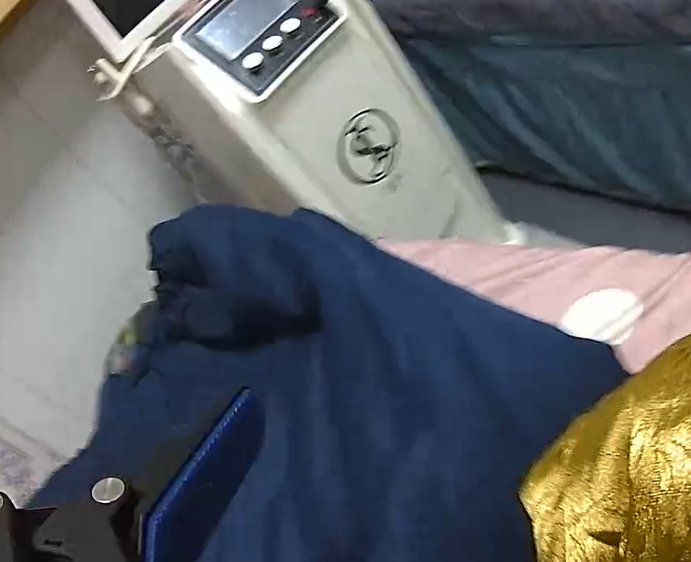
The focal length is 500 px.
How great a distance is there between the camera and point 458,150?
101.2 centimetres

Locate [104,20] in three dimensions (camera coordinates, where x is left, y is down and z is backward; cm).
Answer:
(38.8, -36.9, -61.1)

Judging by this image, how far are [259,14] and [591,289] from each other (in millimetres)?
586

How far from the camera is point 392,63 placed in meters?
0.836

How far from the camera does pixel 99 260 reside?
125.6 centimetres

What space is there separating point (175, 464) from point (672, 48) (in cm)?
88.2

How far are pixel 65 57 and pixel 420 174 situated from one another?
92.7 cm

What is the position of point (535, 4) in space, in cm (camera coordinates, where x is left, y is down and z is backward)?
(-33.4, -52.1, -77.3)

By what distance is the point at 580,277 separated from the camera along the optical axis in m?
0.388

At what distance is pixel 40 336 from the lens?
119.5 centimetres

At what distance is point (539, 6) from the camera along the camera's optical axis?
2.526 ft

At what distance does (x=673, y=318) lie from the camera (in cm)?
31.0

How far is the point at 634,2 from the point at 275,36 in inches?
22.97

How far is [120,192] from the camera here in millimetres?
1235

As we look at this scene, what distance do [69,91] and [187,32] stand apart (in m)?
0.663

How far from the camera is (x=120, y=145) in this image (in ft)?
3.896

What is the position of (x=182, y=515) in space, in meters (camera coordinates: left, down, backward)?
(0.031, 0.041, -0.079)
